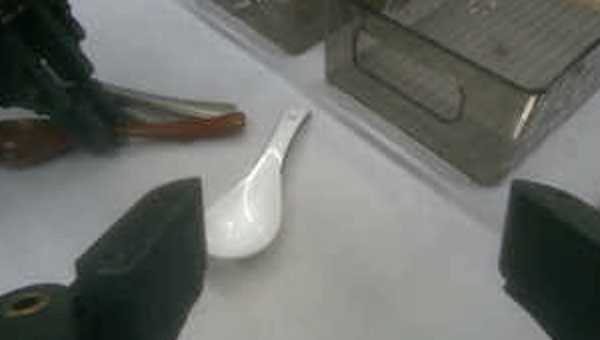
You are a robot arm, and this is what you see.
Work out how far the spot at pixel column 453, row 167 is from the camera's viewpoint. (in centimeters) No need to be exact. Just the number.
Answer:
27
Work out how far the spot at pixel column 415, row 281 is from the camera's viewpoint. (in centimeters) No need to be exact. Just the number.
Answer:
23
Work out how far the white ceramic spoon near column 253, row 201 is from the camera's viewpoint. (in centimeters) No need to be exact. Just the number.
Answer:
25
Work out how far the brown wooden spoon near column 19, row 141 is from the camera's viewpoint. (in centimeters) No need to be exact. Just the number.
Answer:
28
